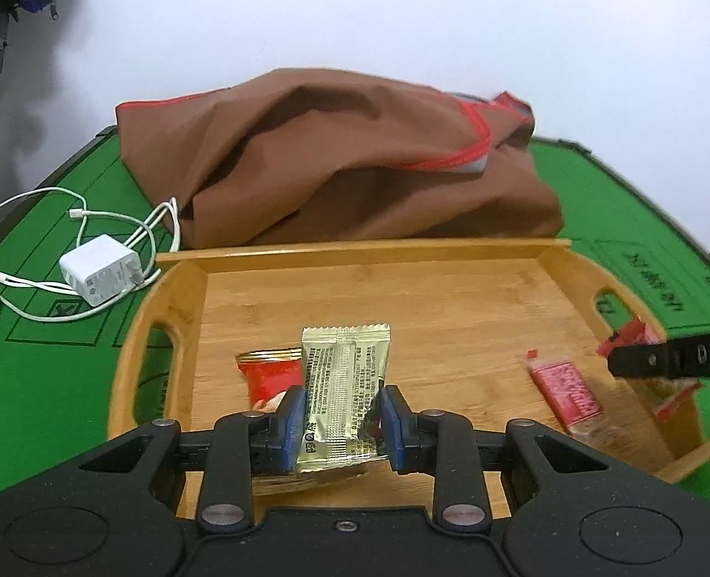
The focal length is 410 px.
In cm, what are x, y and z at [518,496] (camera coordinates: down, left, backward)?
(4.6, -3.6, -7.7)

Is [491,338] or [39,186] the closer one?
[491,338]

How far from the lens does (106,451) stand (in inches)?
2.95

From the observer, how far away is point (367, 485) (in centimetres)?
18.9

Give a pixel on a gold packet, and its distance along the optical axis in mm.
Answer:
(346, 384), 154 mm

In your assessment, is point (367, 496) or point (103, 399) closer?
point (367, 496)

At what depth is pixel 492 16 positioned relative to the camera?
0.627 m

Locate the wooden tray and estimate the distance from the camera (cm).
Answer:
[458,249], 34.7 cm

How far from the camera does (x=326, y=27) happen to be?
2.062 feet

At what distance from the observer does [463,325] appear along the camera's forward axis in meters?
0.289

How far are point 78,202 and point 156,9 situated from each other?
0.420 meters

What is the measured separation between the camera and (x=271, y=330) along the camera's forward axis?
0.271m

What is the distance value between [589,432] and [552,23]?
2.614 ft

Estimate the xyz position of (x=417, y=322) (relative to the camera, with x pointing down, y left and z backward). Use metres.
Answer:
(0.024, -0.044, -0.288)

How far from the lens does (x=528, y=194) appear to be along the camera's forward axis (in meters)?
0.342

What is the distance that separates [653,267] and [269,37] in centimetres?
70.7

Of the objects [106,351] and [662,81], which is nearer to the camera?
[106,351]

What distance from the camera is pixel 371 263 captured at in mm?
338

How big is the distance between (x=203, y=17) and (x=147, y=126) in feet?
0.856
